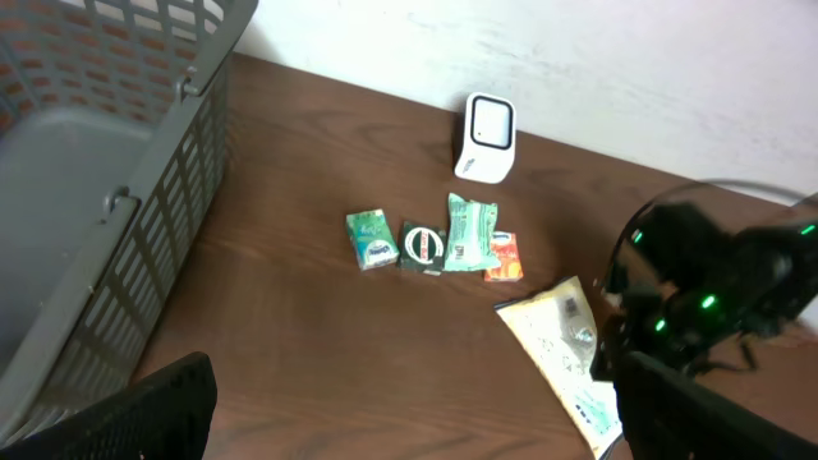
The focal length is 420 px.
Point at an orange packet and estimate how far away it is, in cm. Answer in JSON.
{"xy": [506, 272], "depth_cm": 59.2}
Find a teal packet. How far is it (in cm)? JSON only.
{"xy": [469, 254], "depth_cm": 57.6}
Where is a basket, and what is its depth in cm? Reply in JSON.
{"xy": [115, 72], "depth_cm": 47.5}
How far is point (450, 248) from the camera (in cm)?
58.4
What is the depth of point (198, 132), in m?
0.348
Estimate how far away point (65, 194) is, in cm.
48.7
